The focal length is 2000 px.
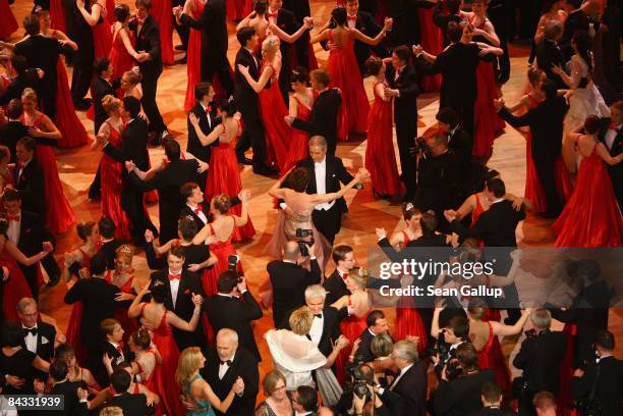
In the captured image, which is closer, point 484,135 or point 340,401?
point 340,401

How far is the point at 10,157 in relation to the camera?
17689mm

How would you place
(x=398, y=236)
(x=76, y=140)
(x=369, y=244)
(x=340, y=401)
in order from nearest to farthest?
(x=340, y=401) < (x=398, y=236) < (x=369, y=244) < (x=76, y=140)

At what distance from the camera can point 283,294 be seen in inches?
551

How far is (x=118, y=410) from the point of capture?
11.1 meters

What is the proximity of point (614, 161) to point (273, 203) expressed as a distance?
3.79 m

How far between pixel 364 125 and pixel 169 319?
315 inches

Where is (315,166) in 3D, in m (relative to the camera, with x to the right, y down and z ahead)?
(0.03, -0.33, 15.91)

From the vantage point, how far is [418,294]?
14.2m

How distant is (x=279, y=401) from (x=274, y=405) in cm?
6

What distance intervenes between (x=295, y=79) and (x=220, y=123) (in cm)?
97

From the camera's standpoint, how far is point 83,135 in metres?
21.2

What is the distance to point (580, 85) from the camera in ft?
62.5

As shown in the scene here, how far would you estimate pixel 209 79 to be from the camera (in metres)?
21.3

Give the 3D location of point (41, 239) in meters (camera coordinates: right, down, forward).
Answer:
(-2.08, 0.24, 15.41)

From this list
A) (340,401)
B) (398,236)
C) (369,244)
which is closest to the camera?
(340,401)

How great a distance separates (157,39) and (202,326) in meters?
6.71

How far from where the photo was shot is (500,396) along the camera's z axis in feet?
37.8

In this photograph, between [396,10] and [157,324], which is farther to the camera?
[396,10]

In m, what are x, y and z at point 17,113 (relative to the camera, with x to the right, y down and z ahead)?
(-2.51, -0.80, 17.12)

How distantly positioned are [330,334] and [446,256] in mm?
1506

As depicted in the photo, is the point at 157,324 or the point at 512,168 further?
the point at 512,168

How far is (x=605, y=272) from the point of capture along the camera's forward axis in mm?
16513
